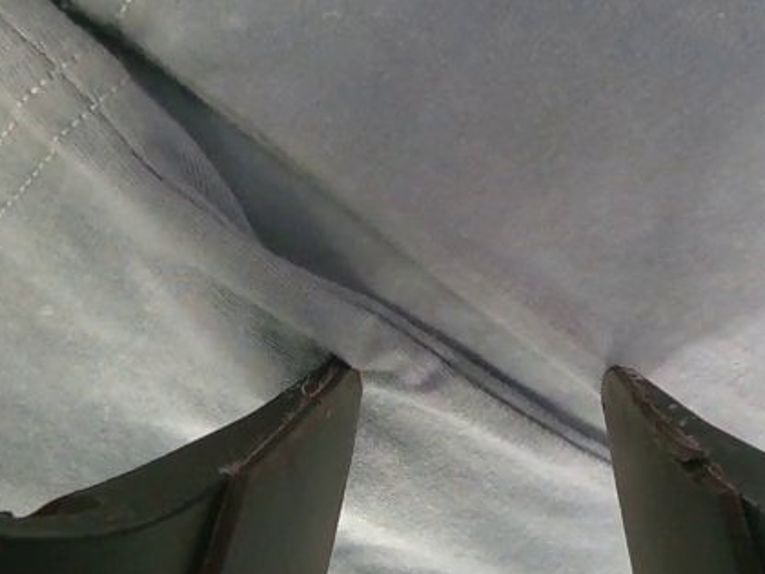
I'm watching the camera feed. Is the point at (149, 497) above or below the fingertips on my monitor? below
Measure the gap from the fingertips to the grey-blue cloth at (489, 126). about 2.2 in
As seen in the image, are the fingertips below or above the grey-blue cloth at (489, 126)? below
